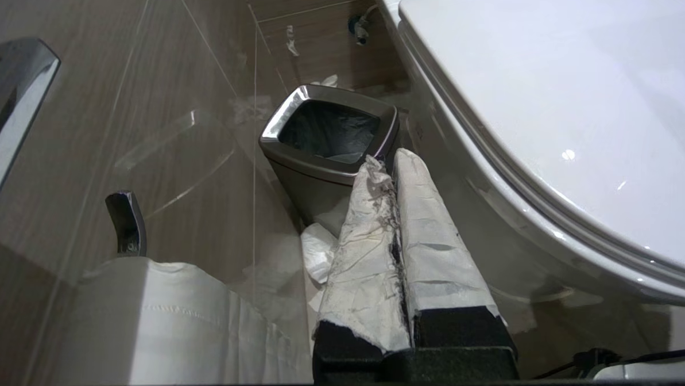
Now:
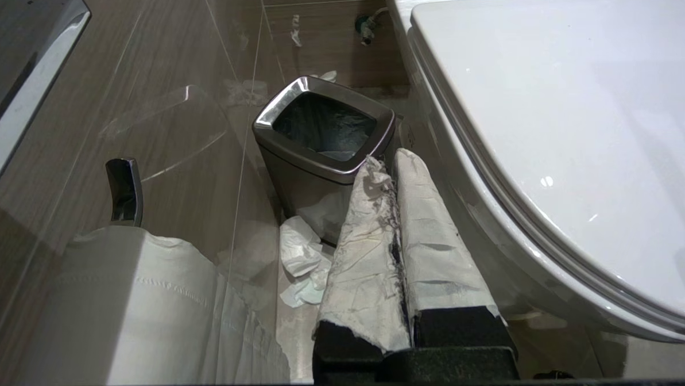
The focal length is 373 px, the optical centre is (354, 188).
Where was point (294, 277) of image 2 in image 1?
[320, 284]
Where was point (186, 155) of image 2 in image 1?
[195, 178]
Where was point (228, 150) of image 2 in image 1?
[238, 168]
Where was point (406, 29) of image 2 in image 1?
[396, 23]
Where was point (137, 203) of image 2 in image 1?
[140, 234]
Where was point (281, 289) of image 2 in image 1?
[309, 297]
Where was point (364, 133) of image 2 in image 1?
[369, 133]
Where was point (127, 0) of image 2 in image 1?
[117, 39]
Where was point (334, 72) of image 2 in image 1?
[335, 76]
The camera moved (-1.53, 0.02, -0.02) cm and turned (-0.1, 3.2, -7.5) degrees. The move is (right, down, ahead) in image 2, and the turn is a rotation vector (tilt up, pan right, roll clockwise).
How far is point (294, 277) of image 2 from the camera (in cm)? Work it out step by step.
Same point in image 1: (320, 284)
Lens distortion: small
Corrected for the turn = (320, 284) rotated by (0.1, -3.2, 7.5) degrees = (287, 277)
Shift in x = 287 - 294 = -7 px, too small to triangulate
Estimated depth ≈ 78.3 cm
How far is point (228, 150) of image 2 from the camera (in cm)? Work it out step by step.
Same point in image 1: (238, 168)
Lens distortion: small
Corrected for the turn = (238, 168) rotated by (0.1, -3.2, 7.5) degrees = (219, 150)
Shift in x = 219 - 228 = -9 px, too small to triangulate
Estimated depth ≈ 57.3 cm
